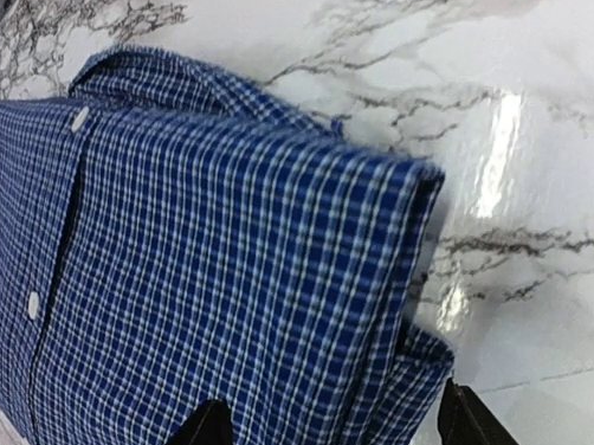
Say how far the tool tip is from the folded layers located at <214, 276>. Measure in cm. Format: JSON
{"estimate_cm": 5.5}
